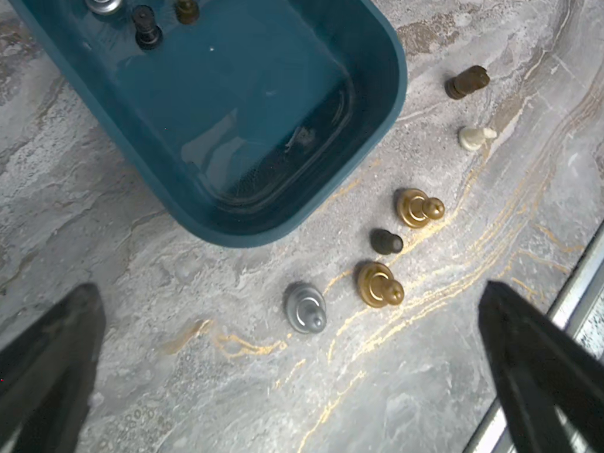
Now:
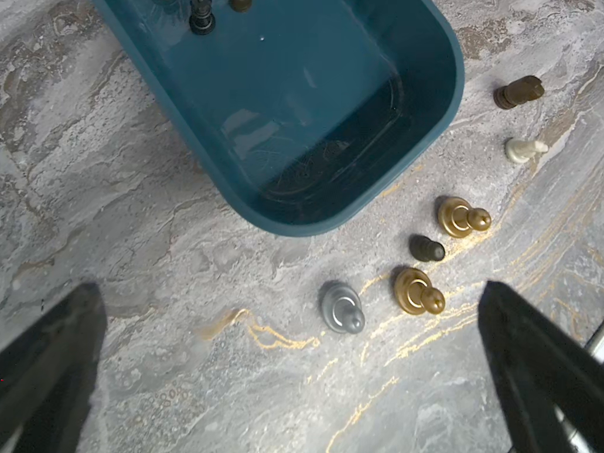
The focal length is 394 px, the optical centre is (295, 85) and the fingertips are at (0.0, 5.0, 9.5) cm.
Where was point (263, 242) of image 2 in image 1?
[224, 250]
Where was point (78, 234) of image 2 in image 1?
[30, 260]
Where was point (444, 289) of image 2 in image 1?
[406, 279]
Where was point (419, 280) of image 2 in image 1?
[380, 273]
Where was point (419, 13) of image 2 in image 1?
[361, 13]
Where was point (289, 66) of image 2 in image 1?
[240, 75]
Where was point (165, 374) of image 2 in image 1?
[129, 394]
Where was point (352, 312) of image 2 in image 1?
[314, 312]
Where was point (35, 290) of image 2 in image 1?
out of view
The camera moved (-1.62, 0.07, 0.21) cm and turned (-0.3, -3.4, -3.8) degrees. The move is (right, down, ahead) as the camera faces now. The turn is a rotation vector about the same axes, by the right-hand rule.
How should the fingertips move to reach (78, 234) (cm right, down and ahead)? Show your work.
Match in image 1: (30, 260)
Lens distortion: small
Without the rotation = (30, 260) rotated by (0.3, 3.4, 3.8) degrees = (53, 235)
Parallax in x = 53 - 78 = -25 px
Pixels from centre = 53 - 295 = -242 px
Depth = (focal length × move right - pixels from centre × move ahead) / parallax = (394 × (-1.62) - (-242) × 0.21) / (-25) = (-638.28 - (-50.82)) / (-25) = -587.46 / (-25) = 23.5 cm
Right of the camera ≈ -13.0 cm
Down from the camera ≈ 8.4 cm
Offset = (right, down, depth) - fingertips = (-13.0, 8.4, 23.5) - (0.0, 5.0, 9.5) = (-13.0, 3.4, 14.0) cm
Between the fingers? no
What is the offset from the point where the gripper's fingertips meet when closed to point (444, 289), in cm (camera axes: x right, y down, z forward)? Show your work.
Match in image 1: (406, 279)
Lens distortion: small
Without the rotation = (406, 279) rotated by (0.3, 3.4, 3.8) degrees = (418, 288)
Parallax in x = 418 - 444 = -26 px
Pixels from centre = 418 - 295 = 123 px
Depth = (focal length × move right - pixels from centre × move ahead) / parallax = (394 × (-1.62) - 123 × 0.21) / (-26) = (-638.28 - 25.83) / (-26) = -664.11 / (-26) = 25.5 cm
Right of the camera ≈ 9.7 cm
Down from the camera ≈ 12.4 cm
Offset = (right, down, depth) - fingertips = (9.7, 12.4, 25.5) - (0.0, 5.0, 9.5) = (9.7, 7.4, 16.0) cm
Between the fingers? no
